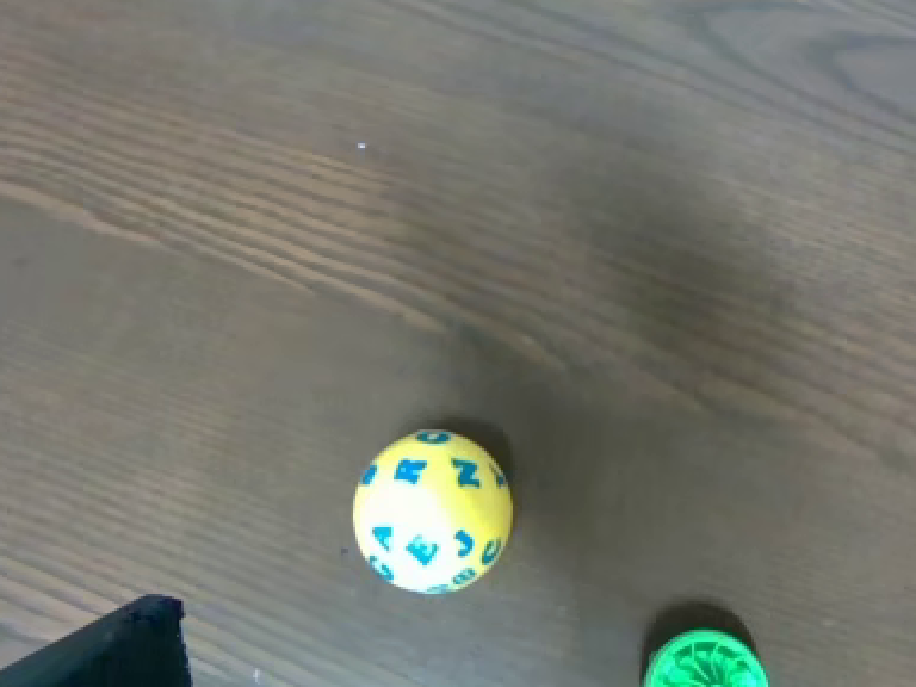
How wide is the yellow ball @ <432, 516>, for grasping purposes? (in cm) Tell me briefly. Somewhere near 6.3 centimetres.
